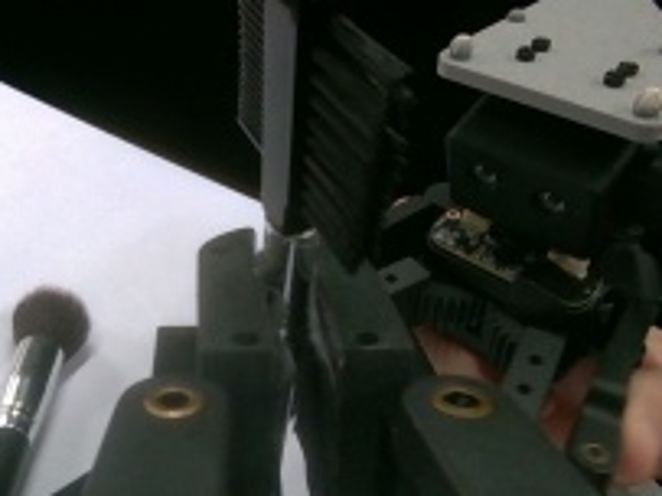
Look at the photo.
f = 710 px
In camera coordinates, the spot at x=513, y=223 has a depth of 0.21 m.
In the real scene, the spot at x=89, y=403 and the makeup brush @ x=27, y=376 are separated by 0.03 m, point to point.
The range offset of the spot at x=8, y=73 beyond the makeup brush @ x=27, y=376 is 0.90 m.
